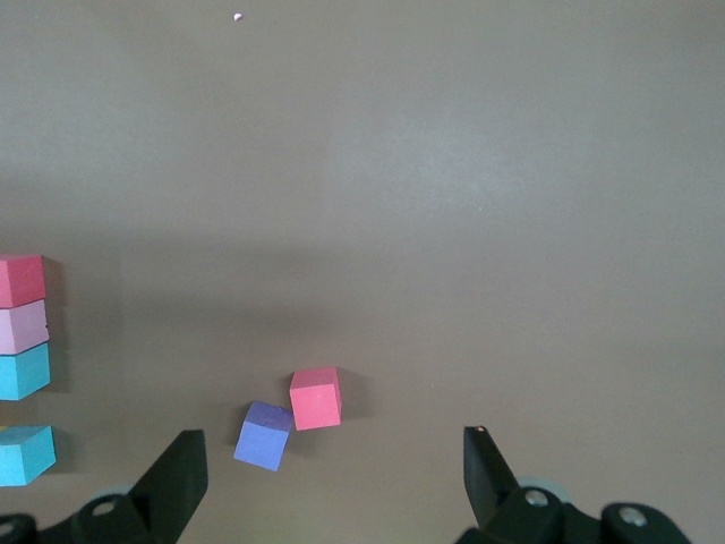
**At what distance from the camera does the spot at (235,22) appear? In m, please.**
Roughly 0.55 meters from the viewpoint.

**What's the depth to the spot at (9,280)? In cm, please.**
It's roughly 55 centimeters from the lens.

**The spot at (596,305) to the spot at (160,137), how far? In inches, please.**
About 25 inches.

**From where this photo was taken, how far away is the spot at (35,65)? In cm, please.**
Somewhere near 56 centimeters.

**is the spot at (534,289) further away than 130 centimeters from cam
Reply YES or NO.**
NO.

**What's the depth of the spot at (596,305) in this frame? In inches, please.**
Approximately 24 inches.

